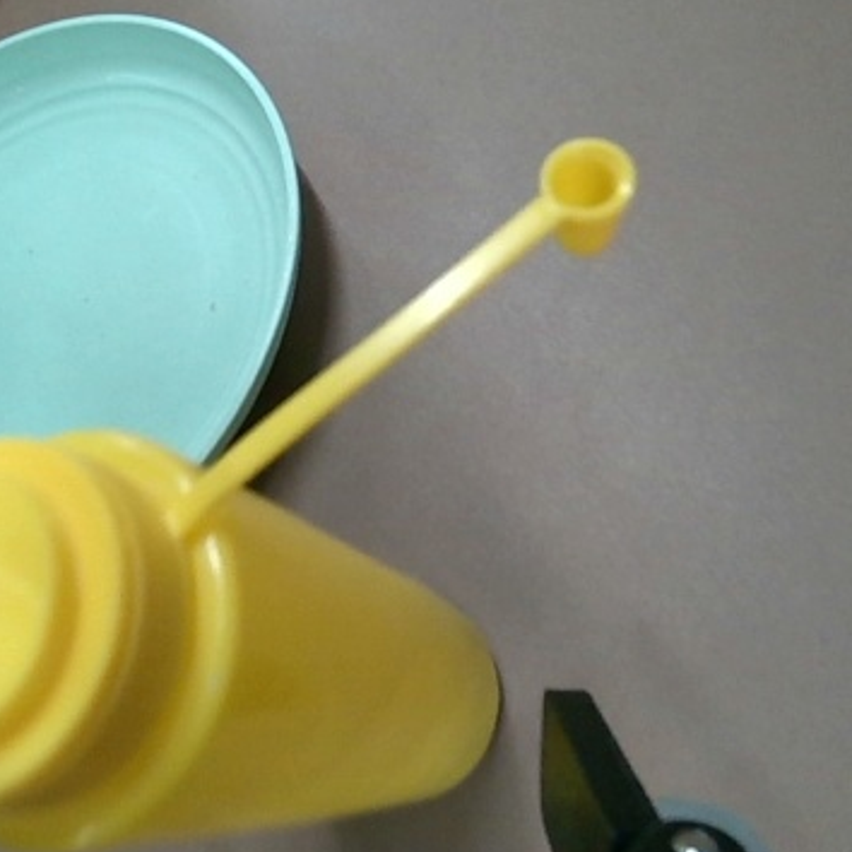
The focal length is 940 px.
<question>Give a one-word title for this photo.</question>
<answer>Tabletop</answer>
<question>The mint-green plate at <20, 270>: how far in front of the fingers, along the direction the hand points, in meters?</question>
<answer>0.158 metres</answer>
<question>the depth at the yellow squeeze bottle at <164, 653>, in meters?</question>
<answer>0.092 metres</answer>
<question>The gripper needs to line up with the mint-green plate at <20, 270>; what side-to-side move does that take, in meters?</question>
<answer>left by 0.094 metres</answer>
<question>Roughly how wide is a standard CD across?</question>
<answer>About 12 cm</answer>
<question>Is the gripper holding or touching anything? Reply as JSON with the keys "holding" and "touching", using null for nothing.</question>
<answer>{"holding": null, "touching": null}</answer>
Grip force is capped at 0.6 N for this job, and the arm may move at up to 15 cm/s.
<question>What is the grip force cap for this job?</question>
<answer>The grip force is capped at 0.6 N.</answer>
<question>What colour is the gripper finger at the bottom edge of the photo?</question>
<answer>Black</answer>
